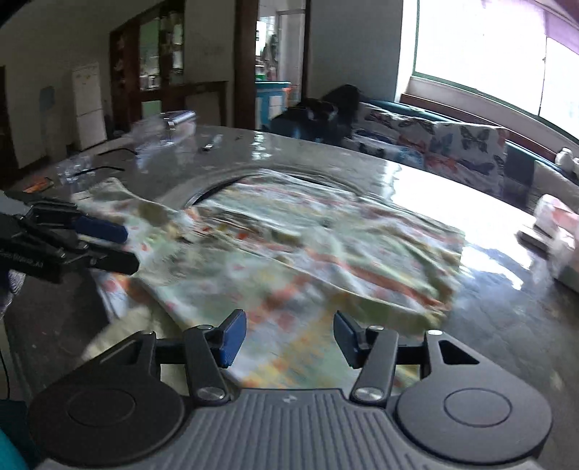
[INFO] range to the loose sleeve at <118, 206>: 32.8 centimeters
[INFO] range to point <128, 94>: 349.4 centimeters
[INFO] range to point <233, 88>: 242.4 centimeters
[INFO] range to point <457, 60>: 173.8 centimeters
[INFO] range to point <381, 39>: 149.2 centimeters
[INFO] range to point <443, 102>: 196.5 centimeters
